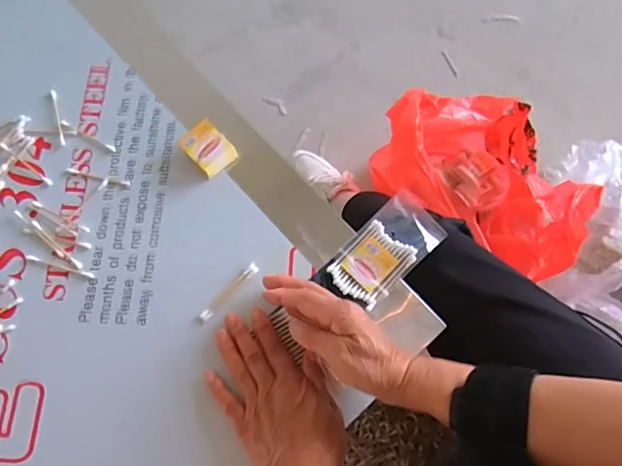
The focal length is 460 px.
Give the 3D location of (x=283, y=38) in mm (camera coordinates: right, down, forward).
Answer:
(-64, -459, 1081)

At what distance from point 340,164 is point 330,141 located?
6.1cm

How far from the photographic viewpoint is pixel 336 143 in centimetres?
100.1

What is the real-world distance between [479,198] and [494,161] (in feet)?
0.268

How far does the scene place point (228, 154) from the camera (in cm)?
48.4

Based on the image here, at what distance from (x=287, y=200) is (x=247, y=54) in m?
0.689

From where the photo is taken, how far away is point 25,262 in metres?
0.467

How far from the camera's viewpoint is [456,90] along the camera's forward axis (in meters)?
1.037

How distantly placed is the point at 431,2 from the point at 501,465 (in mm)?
1085

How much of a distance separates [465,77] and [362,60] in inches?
9.47

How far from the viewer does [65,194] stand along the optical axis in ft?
1.596

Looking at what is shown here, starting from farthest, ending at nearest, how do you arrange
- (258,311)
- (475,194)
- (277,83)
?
(277,83) > (475,194) > (258,311)

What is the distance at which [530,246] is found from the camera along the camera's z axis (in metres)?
0.735

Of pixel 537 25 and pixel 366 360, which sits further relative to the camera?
pixel 537 25

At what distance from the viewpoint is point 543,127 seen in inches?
41.20

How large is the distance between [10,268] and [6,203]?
0.072 metres

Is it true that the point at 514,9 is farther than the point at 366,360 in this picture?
Yes

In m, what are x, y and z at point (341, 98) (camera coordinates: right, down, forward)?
(0.069, -0.306, 1.039)

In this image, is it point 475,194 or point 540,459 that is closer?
point 540,459

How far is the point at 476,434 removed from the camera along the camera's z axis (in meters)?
0.323

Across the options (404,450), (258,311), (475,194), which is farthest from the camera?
(475,194)

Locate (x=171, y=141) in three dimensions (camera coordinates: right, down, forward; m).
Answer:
(-0.155, -0.102, 0.506)

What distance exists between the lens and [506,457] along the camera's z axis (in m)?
0.318
